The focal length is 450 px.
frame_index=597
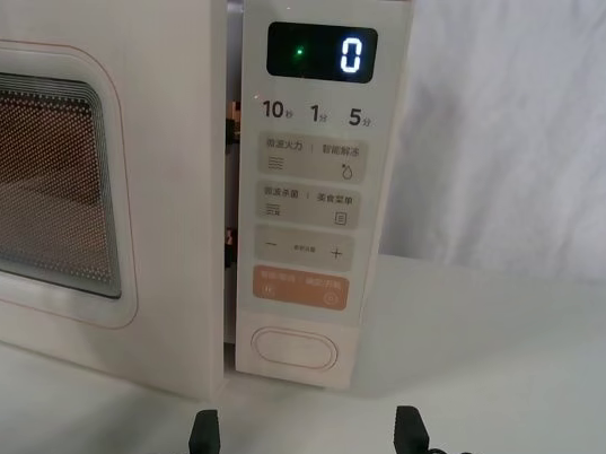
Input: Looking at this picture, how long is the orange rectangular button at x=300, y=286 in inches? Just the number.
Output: 2.3
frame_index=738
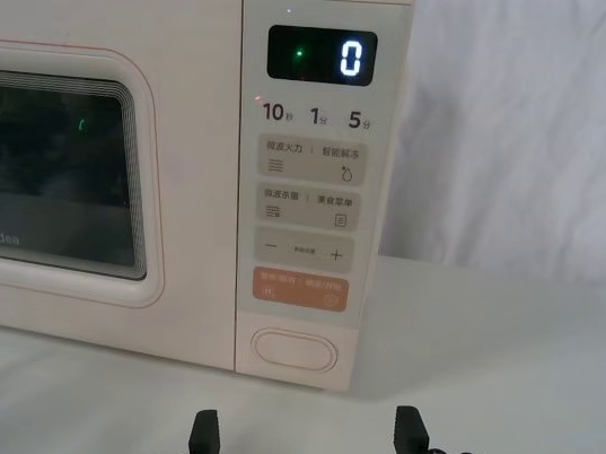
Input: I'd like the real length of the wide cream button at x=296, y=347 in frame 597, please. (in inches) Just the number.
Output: 2.2
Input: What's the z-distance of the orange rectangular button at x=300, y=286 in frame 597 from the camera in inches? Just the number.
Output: 10.7
